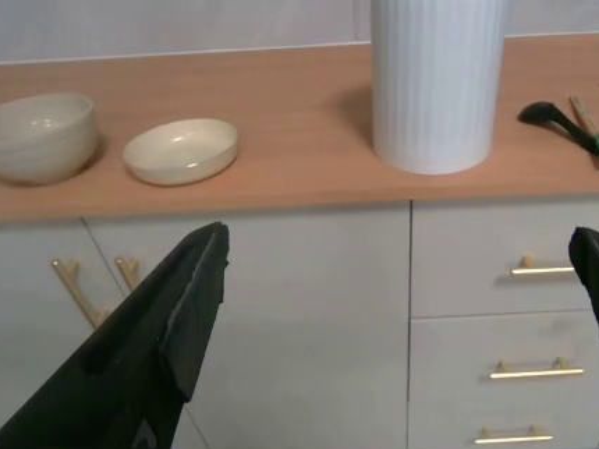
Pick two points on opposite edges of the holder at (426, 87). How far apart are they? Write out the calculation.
Physical size: about 11.9 cm
Edges: (372, 87), (498, 87)
Size in pixels = 498 - 372 = 126 px
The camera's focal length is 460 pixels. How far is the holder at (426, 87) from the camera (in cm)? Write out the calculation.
Distance = focal length * physical size / size in pixels = 460 * 11.9 / 126 = 43.4 cm
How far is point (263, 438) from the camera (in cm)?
77.9
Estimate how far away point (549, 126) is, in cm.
52.7
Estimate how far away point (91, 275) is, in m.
0.522
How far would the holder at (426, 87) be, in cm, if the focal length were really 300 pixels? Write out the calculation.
Distance = focal length * physical size / size in pixels = 300 * 11.9 / 126 = 28.3 cm
